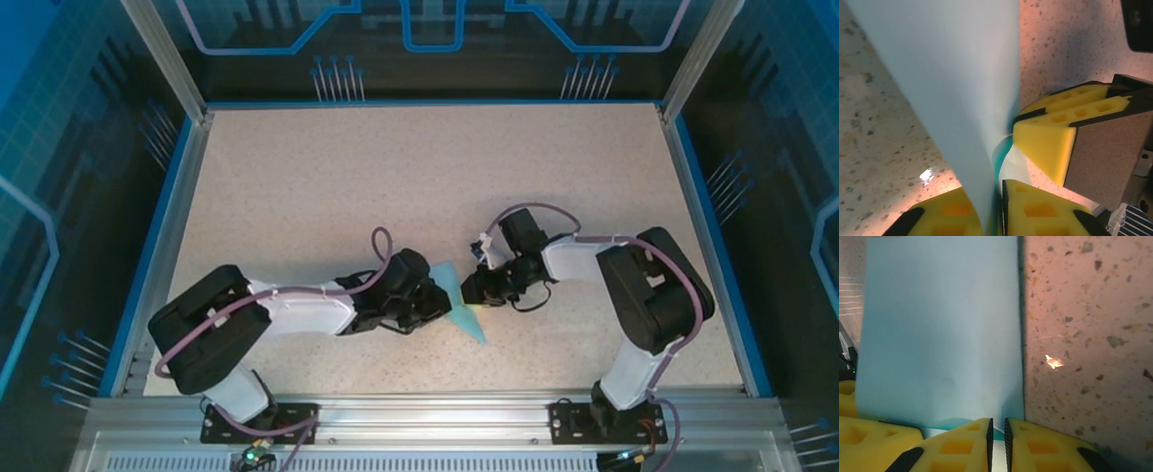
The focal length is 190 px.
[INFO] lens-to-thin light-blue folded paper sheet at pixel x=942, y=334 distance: 106 mm.
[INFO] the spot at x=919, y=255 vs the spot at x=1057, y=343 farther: The spot at x=919, y=255.
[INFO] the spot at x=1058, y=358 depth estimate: 67 mm.
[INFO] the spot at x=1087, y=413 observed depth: 64 mm.
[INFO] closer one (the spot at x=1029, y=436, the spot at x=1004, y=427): The spot at x=1029, y=436.
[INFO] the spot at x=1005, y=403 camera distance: 90 mm.
